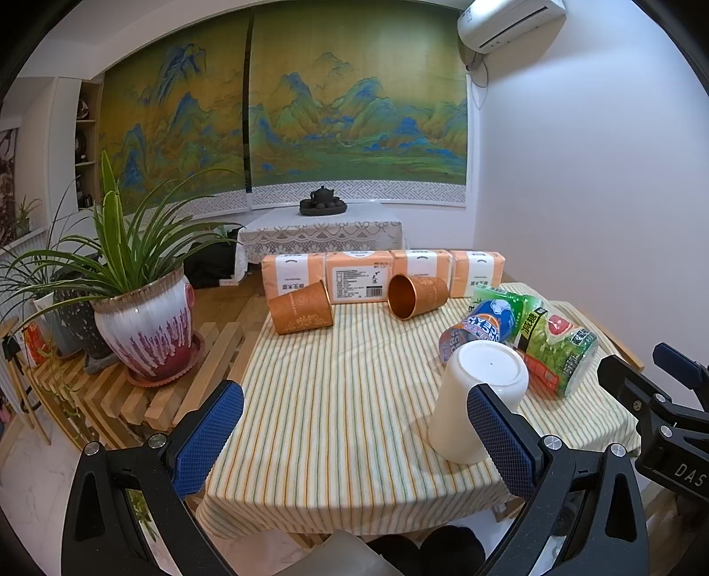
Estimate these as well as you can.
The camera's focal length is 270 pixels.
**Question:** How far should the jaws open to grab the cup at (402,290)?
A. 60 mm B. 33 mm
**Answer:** A

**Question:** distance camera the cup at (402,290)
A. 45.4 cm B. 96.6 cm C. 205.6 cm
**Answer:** A

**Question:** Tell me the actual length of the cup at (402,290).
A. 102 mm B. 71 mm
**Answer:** A

